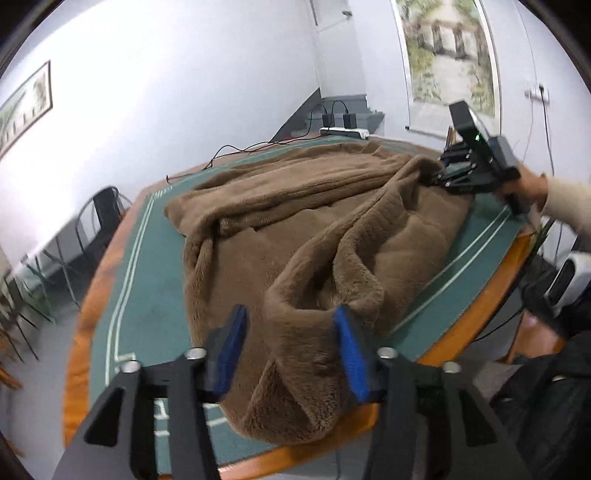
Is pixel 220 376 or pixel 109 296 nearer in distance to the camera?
pixel 220 376

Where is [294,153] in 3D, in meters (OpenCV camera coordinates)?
(0.009, -0.247, 0.531)

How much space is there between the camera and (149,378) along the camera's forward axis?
59 mm

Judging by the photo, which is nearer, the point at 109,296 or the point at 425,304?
the point at 425,304

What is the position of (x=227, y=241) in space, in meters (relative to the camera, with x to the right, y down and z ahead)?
(-0.077, -0.013, 0.266)

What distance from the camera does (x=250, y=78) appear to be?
1.705 meters

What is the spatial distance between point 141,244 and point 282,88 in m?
2.282

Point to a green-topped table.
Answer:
(122, 280)

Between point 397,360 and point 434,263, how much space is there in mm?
141

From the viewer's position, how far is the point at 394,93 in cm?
129.2

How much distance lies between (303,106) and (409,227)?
2.462 meters

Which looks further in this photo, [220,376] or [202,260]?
[202,260]

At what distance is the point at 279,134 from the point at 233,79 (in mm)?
774

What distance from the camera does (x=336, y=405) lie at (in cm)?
10.1

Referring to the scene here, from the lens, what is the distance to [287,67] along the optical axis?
5.851 ft

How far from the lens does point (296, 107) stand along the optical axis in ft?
6.819

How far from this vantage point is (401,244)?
17.6 cm

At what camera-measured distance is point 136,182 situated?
1.698 meters

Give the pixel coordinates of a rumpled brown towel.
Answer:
(314, 236)

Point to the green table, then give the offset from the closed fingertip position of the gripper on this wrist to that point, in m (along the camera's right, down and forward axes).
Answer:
(147, 295), offset (-0.176, 0.019, 0.103)

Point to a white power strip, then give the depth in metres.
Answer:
(343, 132), 0.812 metres
